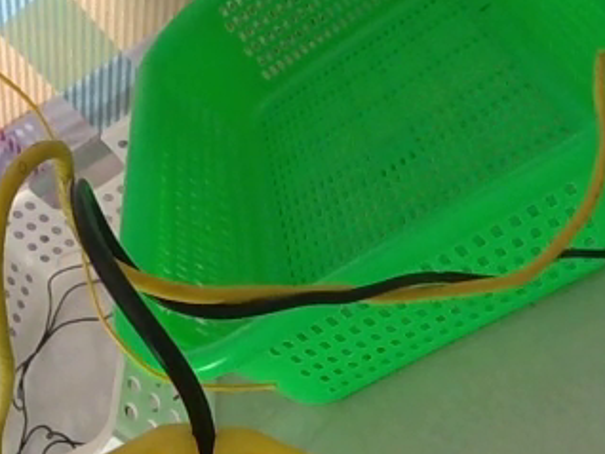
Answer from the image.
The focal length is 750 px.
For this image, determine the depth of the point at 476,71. Around 46.8 centimeters
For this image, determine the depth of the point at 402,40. Around 54.0 centimeters
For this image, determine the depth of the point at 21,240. Around 60.5 centimeters
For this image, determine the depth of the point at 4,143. Around 75.9 centimeters
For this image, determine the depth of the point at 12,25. Around 66.0 centimeters
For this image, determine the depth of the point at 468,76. Around 46.9 centimeters
